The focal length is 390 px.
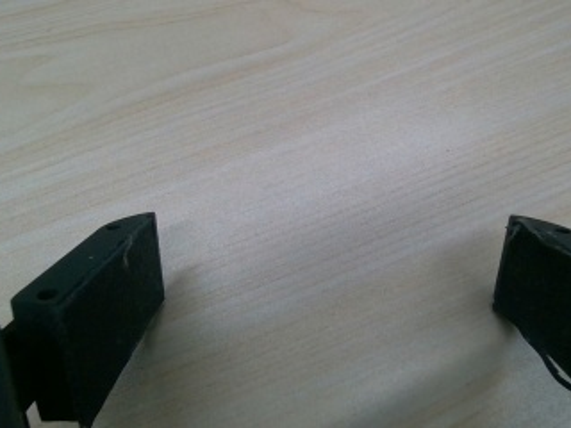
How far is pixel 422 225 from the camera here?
0.11 m

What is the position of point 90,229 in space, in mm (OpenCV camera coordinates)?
(-57, 4, 115)

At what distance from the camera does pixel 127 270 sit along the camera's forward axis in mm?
78

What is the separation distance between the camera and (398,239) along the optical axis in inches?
4.25

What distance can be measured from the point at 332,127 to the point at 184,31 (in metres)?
0.07

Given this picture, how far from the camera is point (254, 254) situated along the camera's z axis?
109 mm

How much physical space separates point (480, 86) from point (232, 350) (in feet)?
0.39

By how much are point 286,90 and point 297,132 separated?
1.9cm

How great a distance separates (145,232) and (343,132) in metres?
0.07

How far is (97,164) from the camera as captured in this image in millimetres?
124

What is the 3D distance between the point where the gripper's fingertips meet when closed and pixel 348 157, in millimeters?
27

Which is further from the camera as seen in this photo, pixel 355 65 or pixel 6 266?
pixel 355 65

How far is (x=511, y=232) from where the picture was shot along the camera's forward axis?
8.3 cm

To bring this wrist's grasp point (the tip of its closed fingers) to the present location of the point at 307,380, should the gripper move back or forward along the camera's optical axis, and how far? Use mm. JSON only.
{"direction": "back", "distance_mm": 18}

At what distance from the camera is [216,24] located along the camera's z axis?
0.493 ft

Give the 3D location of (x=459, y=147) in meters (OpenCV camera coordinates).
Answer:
(0.055, -0.021, 0.121)

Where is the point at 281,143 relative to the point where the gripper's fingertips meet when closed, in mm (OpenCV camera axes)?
(-14, -30, 11)

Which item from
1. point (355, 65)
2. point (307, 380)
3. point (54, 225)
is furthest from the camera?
point (355, 65)

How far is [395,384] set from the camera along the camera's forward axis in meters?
0.09

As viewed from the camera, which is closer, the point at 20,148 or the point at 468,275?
the point at 468,275

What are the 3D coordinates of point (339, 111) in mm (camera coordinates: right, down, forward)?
(18, -34, 129)

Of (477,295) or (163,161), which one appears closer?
(477,295)

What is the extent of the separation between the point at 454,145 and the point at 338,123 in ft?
0.12

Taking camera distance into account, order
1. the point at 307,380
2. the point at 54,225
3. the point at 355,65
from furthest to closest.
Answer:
the point at 355,65 → the point at 54,225 → the point at 307,380

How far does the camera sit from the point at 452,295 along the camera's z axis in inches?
3.99

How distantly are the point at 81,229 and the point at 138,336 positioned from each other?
0.05 metres

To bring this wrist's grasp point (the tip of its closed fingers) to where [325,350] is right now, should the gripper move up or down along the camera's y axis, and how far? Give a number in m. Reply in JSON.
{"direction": "down", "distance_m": 0.027}
